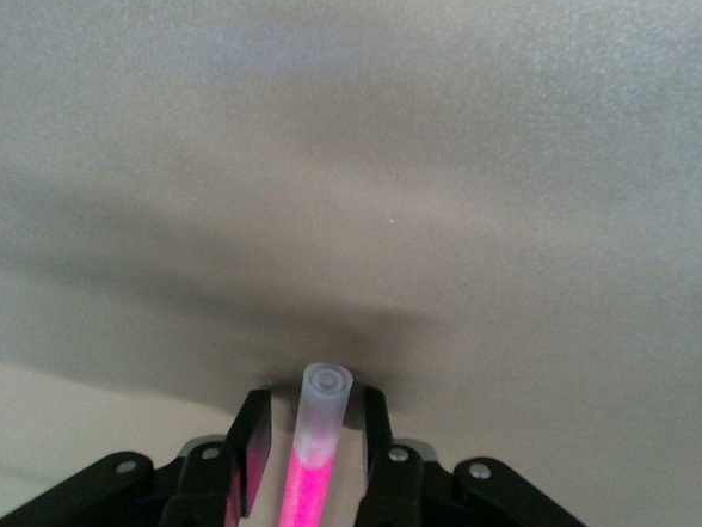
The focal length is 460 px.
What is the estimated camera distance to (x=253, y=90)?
10.8 cm

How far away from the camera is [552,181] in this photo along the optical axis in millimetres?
114

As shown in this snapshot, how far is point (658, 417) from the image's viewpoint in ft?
0.49

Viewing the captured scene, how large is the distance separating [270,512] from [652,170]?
7.19 inches

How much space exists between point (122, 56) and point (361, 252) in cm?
7.5

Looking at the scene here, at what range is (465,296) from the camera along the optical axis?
5.19 inches

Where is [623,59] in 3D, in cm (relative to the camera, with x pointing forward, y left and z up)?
(9.9, -5.8, 4.4)

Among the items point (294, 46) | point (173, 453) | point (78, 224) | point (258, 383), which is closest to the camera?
point (294, 46)

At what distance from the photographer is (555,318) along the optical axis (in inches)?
5.23

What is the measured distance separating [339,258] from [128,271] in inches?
2.52

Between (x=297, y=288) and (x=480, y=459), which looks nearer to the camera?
(x=480, y=459)

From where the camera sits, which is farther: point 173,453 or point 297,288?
point 173,453

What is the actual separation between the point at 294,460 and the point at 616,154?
0.432 feet

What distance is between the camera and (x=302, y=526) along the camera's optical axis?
17.5 centimetres

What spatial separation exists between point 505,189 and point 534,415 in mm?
80

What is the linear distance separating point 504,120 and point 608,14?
1.10 inches

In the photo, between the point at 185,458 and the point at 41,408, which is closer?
the point at 185,458

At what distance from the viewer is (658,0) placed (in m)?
0.09

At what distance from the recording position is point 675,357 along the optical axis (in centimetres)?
13.6

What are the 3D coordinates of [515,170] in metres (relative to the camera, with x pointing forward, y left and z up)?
(0.113, -0.040, 0.023)

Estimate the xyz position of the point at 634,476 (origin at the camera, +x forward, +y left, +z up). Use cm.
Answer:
(16.2, -9.9, -7.4)

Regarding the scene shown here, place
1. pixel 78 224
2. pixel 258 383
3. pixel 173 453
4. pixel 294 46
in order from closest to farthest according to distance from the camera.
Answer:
pixel 294 46, pixel 78 224, pixel 258 383, pixel 173 453

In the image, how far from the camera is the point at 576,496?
17.0 cm
